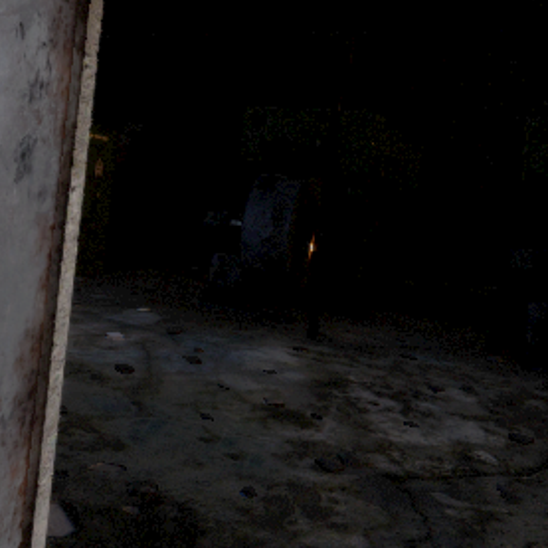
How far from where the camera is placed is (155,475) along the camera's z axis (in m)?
3.67

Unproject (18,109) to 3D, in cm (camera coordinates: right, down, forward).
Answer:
(-54, -35, 124)

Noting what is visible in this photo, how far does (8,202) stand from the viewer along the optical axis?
1.26 m

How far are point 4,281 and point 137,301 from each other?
740 cm

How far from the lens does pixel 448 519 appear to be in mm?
3767

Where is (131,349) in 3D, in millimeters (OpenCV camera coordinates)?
(-1417, 694, 6169)

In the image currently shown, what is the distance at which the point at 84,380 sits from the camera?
5047 millimetres

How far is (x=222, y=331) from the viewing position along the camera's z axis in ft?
24.6

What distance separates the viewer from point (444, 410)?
18.8 ft

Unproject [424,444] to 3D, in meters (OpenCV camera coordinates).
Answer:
(1.00, 1.14, 4.85)

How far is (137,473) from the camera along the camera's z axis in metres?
3.65

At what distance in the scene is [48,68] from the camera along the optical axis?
1324mm

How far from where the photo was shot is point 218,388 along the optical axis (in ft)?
17.6

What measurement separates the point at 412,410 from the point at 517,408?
1115 mm

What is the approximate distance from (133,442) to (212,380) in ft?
5.08
